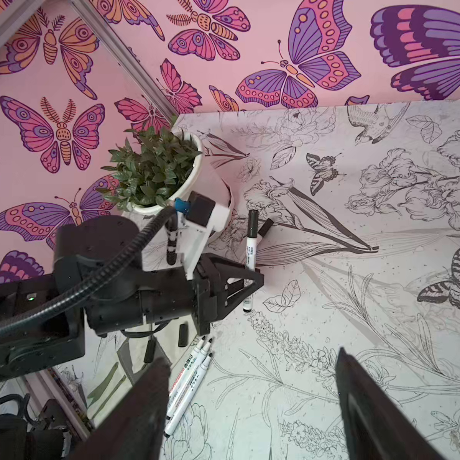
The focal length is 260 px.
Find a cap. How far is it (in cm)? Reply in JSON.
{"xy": [252, 213], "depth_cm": 36.9}
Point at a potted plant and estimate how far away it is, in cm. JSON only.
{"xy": [160, 171], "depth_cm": 42.7}
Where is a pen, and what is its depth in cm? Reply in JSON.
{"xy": [198, 377], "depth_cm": 41.1}
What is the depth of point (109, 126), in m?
0.729
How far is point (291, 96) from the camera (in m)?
0.595
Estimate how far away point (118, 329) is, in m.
0.272
